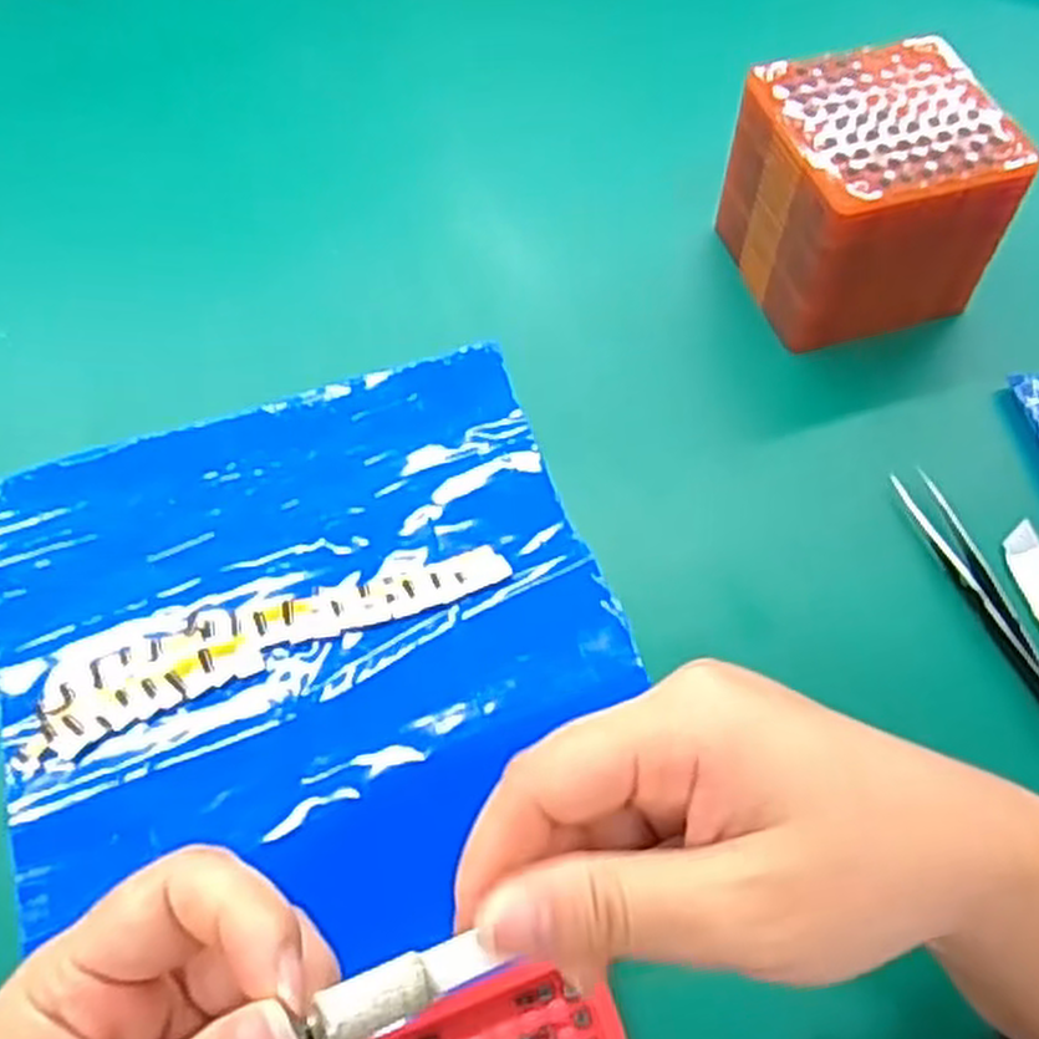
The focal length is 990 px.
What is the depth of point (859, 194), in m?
0.370
